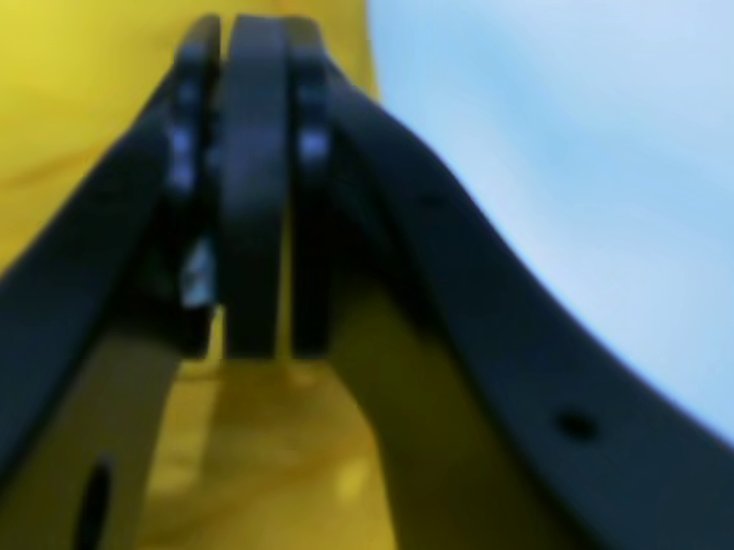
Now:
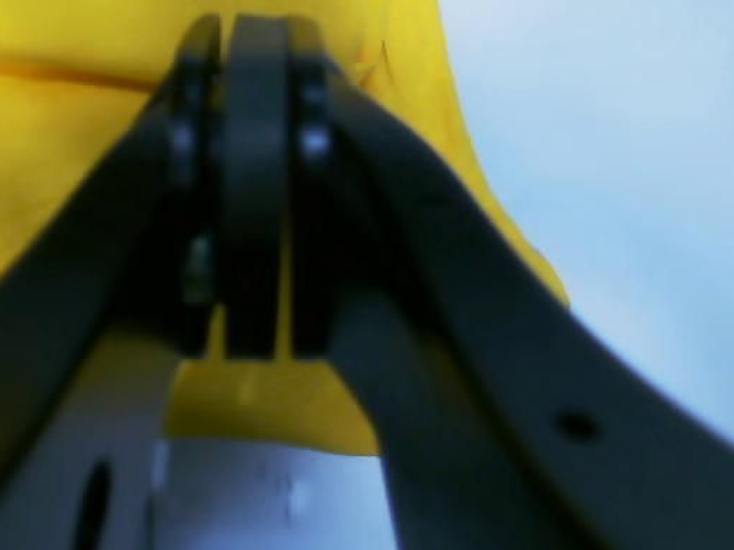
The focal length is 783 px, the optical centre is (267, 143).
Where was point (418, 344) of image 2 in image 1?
on the gripper
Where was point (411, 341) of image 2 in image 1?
on the gripper
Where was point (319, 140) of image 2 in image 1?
on the gripper
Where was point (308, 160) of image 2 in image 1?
on the gripper
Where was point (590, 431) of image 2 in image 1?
on the gripper
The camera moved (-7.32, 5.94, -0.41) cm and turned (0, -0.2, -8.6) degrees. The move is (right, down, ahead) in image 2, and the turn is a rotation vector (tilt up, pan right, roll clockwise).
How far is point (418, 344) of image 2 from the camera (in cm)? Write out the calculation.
In image 1: it moves with the camera, so can't triangulate
Depth by eye ≈ 7.3 cm
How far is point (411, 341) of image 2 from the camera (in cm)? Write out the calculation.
In image 1: it moves with the camera, so can't triangulate
Depth by eye ≈ 7.5 cm
